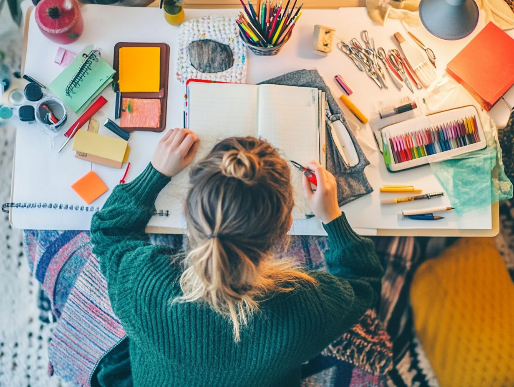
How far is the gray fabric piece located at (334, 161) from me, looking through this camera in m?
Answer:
1.59
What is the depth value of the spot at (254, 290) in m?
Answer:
1.34
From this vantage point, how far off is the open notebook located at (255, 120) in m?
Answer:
1.57
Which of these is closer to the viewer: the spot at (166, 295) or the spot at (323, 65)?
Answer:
spot at (166, 295)
